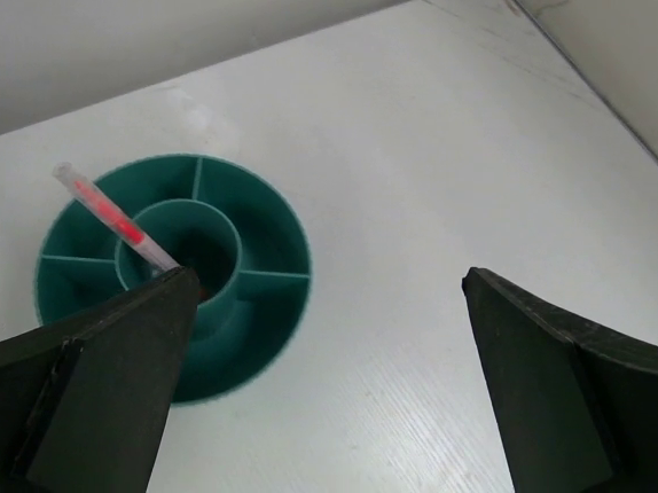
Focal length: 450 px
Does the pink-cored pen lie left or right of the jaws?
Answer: left
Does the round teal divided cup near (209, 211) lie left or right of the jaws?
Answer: left
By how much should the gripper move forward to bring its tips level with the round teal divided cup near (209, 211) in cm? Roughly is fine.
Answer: 8
